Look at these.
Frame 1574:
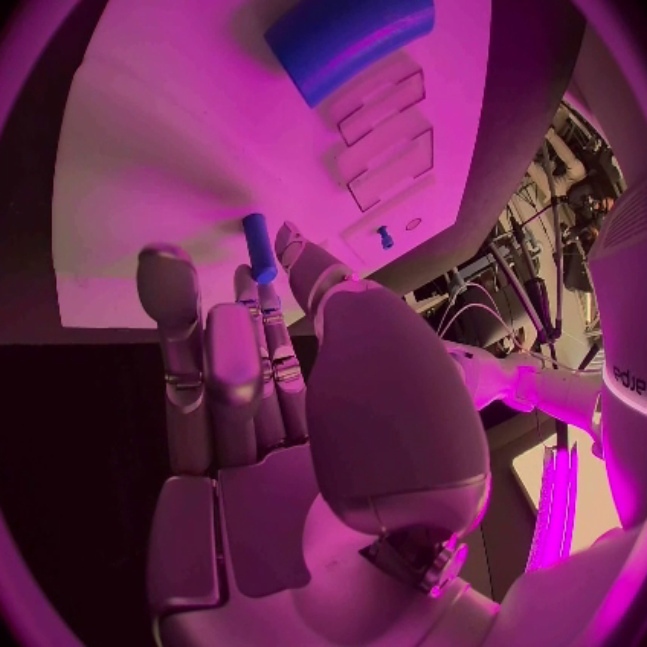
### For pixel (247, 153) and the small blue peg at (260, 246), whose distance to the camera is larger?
the small blue peg at (260, 246)

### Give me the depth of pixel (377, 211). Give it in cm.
19.1 cm

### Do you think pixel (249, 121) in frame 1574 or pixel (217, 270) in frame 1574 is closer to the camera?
pixel (249, 121) in frame 1574

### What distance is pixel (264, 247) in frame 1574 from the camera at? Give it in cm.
12.4 cm

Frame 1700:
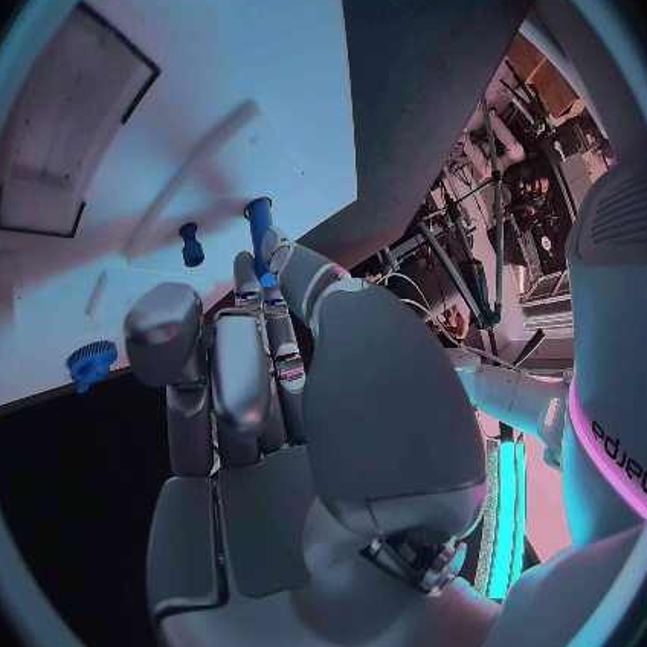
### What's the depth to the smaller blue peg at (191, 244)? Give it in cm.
10.6 cm

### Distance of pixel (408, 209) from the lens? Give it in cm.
37.2 cm

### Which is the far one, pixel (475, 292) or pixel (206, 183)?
pixel (475, 292)

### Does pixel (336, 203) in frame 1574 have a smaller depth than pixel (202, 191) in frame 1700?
no

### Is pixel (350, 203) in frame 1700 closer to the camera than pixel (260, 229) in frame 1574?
no

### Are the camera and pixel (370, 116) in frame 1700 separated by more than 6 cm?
yes

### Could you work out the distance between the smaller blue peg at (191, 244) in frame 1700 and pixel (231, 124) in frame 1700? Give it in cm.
6.1 cm

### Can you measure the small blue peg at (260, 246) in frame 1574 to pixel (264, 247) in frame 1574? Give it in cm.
0.3 cm

